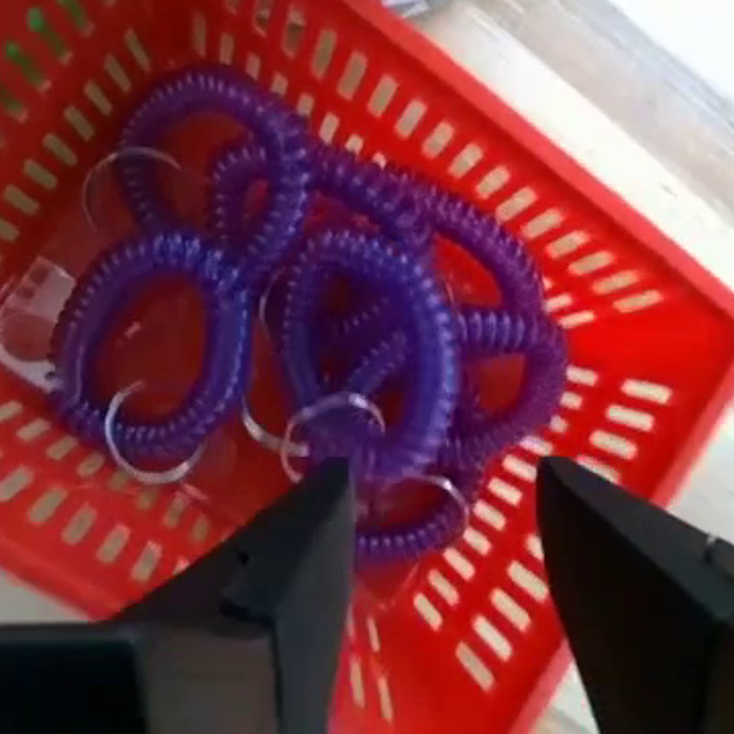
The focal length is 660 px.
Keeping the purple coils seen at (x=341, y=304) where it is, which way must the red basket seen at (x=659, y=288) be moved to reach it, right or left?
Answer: left
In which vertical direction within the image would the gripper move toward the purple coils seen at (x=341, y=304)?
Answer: up
